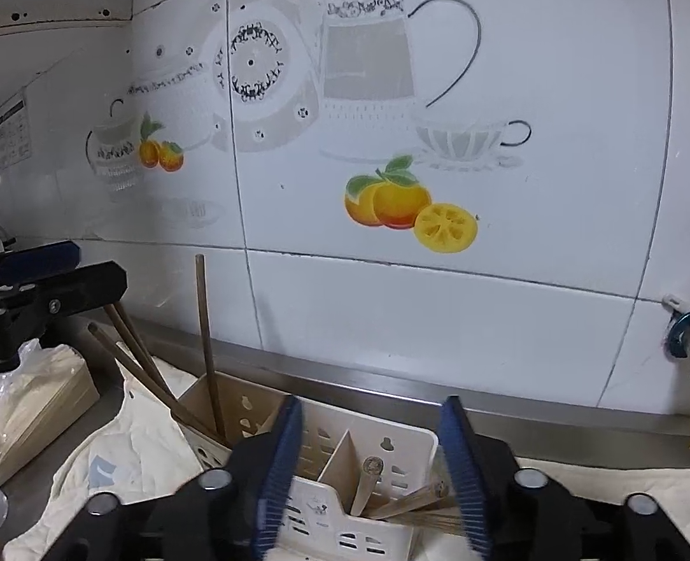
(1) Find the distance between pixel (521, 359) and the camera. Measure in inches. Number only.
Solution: 11.6
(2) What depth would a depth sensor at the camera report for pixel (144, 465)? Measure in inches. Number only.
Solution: 14.6
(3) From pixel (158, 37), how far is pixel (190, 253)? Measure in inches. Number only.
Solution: 8.8
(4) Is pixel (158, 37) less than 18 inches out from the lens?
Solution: yes
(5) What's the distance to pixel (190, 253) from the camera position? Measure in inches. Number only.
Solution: 15.0
